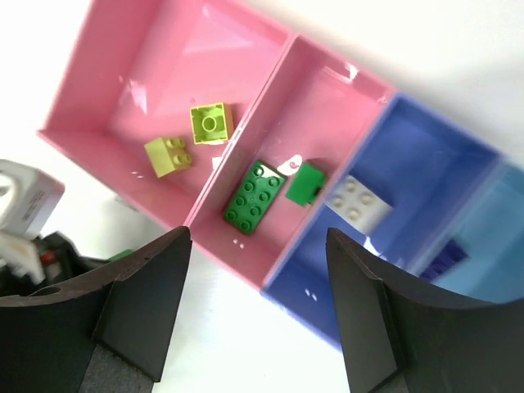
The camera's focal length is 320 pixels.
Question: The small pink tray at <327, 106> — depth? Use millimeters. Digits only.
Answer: 275

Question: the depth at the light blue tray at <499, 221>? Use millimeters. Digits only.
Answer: 256

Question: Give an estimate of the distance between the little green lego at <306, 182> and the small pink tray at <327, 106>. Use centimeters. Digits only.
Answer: 7.1

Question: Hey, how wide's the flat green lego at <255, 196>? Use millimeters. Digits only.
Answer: 31

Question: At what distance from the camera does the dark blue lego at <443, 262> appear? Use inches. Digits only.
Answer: 10.3

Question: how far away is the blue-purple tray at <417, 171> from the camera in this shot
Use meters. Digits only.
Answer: 0.265

